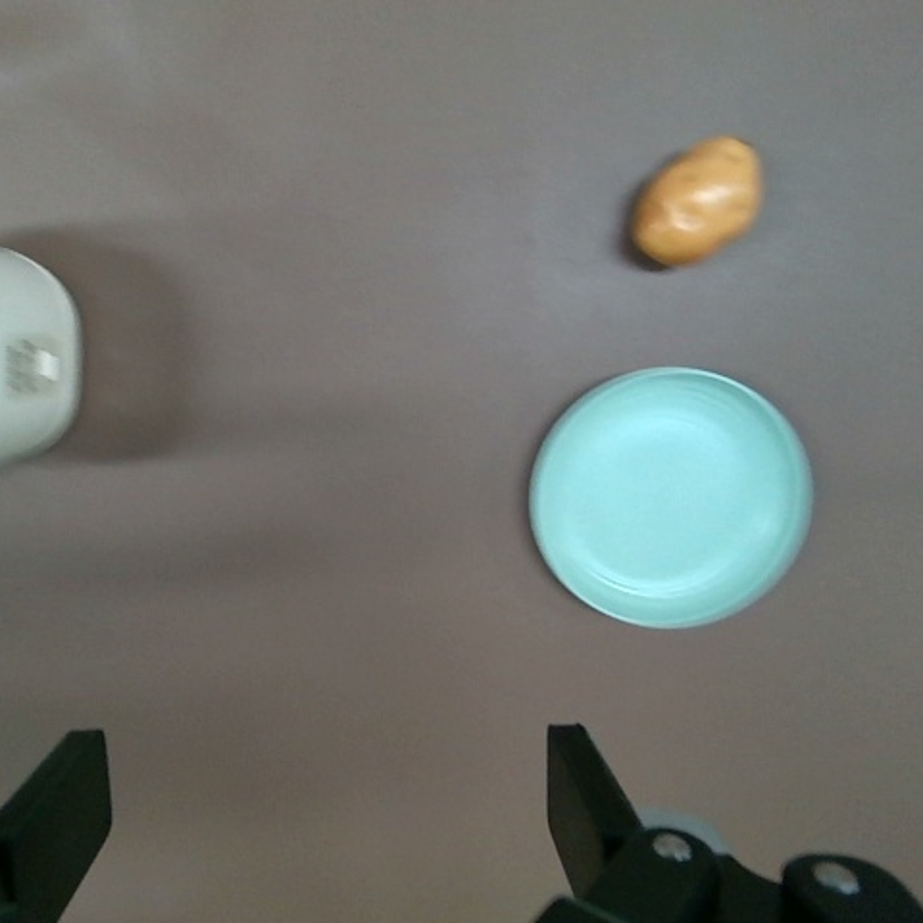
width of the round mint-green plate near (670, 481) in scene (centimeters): 20.6
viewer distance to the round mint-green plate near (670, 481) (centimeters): 56.7
